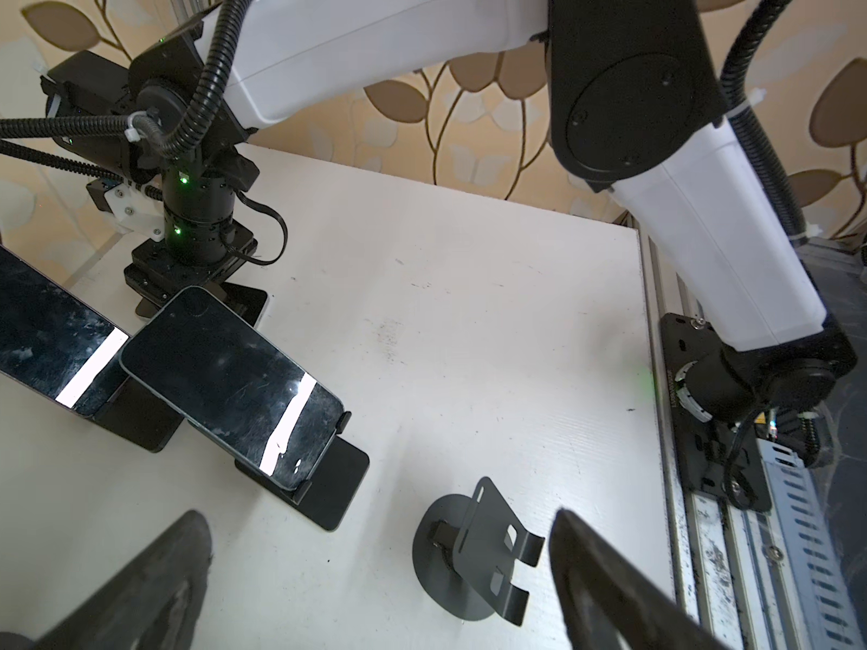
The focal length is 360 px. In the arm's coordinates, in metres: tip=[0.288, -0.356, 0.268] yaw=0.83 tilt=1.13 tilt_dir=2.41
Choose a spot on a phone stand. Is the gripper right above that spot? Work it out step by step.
Phone stand: pixel (471, 538)
Where the gripper would land: (382, 598)
Offset right in the picture: about 0.058 m
Offset up in the picture: about 0.024 m
Picture right, in the arm's axes = (cos(yaw), sin(yaw)) = (cos(0.83), sin(0.83)) = (0.675, 0.738)
Picture up, in the arm's axes = (-sin(yaw), cos(yaw)) = (-0.738, 0.675)
Move = offset right * picture right + offset up * picture up = 0.058 * (0.675, 0.738) + 0.024 * (-0.738, 0.675) = (0.021, 0.059) m
New position = tip + move = (0.288, -0.356) + (0.021, 0.059) = (0.309, -0.297) m
Distance to move = sqrt(0.021^2 + 0.059^2) = 0.063 m
Lined up (within 0.02 m)? 0.063 >= 0.02, so no
